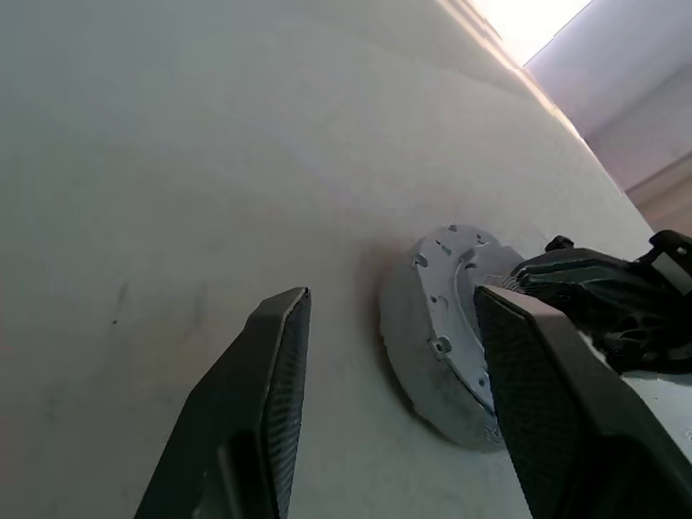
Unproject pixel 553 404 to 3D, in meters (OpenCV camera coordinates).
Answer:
(0.031, 0.022, 0.065)

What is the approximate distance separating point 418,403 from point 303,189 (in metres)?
0.10

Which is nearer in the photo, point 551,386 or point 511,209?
point 551,386

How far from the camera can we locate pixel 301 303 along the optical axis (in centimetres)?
9.9

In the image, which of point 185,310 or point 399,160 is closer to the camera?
point 185,310

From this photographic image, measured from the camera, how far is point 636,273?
0.18m

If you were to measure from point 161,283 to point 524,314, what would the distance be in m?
0.10

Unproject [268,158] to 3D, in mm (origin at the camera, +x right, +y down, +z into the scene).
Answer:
(-34, -45, 182)

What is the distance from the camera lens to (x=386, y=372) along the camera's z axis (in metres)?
0.17

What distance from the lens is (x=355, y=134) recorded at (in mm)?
238

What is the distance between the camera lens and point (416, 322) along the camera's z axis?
155mm

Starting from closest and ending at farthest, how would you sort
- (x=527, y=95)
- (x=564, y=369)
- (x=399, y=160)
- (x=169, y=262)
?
(x=564, y=369), (x=169, y=262), (x=399, y=160), (x=527, y=95)

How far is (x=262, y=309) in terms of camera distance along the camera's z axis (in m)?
0.09

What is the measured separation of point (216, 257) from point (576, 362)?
0.11 meters

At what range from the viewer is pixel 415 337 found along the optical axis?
0.504ft

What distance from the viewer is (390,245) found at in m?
0.20

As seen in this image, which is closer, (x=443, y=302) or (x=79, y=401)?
(x=79, y=401)

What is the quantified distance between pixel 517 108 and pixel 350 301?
0.43 metres

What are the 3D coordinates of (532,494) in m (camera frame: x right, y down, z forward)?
(0.031, 0.040, 0.072)

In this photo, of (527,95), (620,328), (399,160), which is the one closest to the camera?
(620,328)

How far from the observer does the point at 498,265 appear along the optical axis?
0.19 meters

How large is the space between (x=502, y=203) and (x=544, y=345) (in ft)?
0.88
